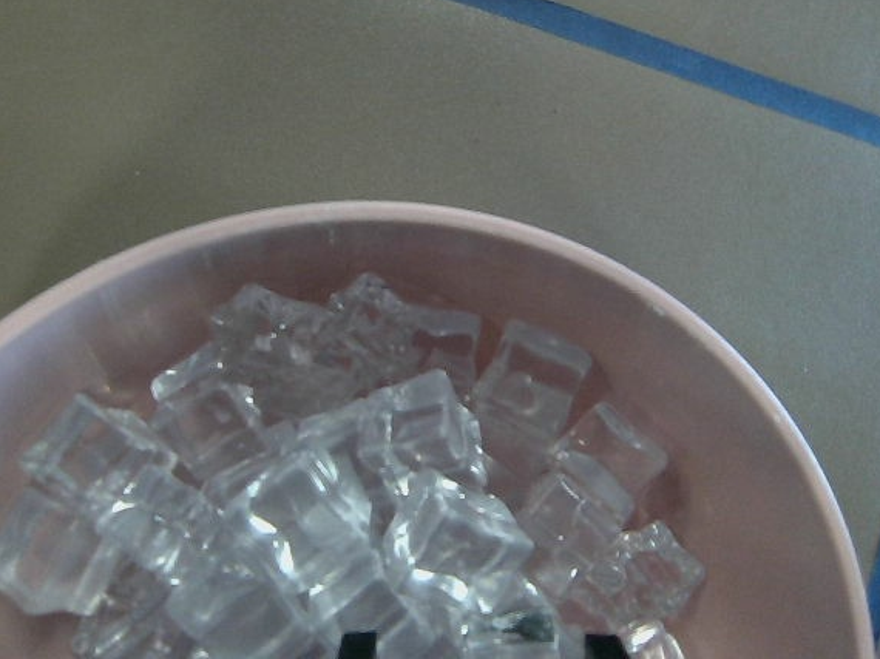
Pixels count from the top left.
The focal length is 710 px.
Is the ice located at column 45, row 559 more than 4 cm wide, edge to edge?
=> Nope.
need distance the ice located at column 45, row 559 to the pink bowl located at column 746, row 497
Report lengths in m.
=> Looks like 0.160 m.
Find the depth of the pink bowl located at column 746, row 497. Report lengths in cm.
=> 15.8 cm, roughly.
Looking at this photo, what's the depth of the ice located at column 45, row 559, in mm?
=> I'd estimate 164 mm.
